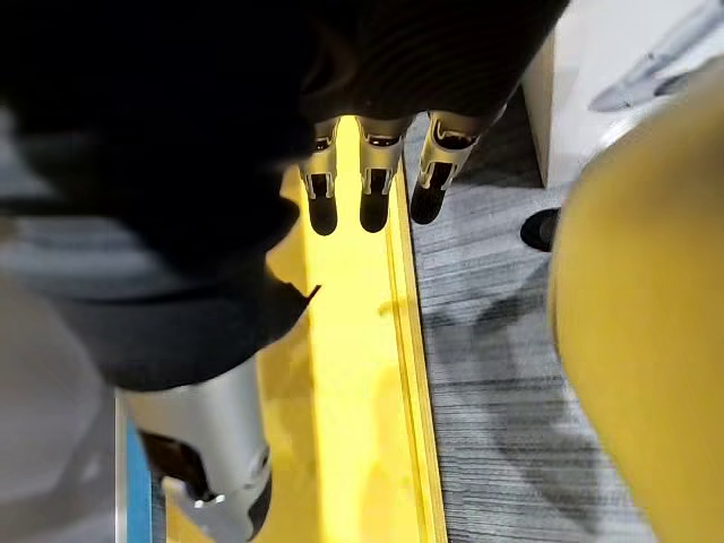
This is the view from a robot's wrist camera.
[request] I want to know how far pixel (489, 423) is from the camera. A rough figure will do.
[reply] 51 cm
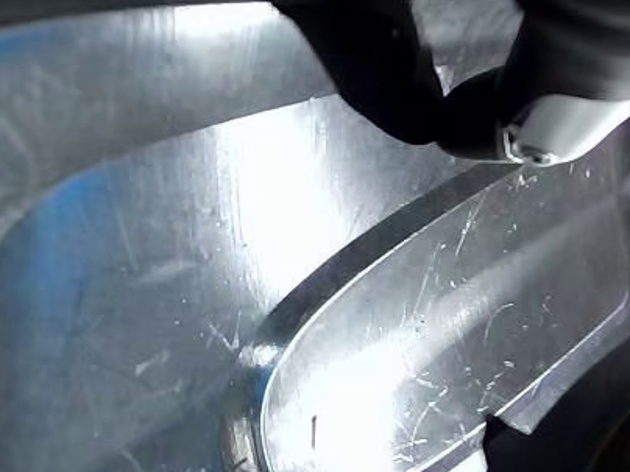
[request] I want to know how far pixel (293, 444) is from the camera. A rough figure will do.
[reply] 11 cm
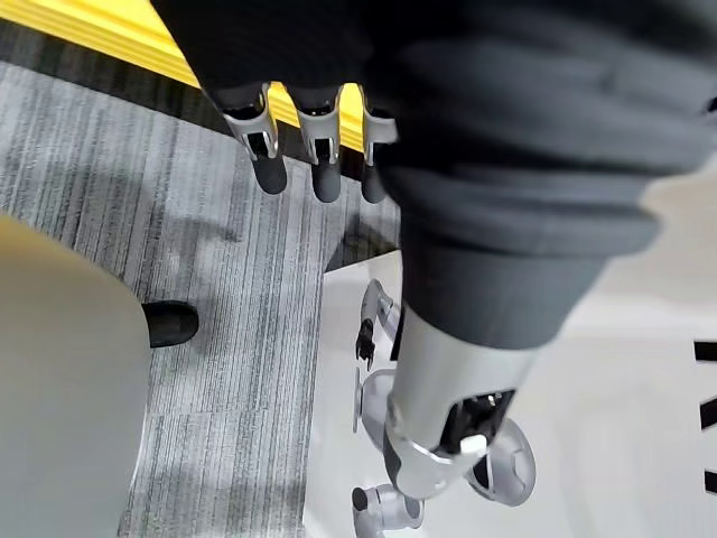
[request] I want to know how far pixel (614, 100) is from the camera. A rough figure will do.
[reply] 5 cm
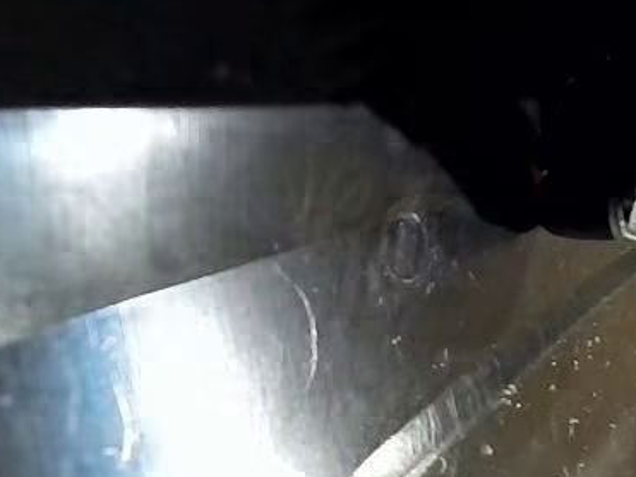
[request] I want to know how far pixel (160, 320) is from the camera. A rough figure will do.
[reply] 10 cm
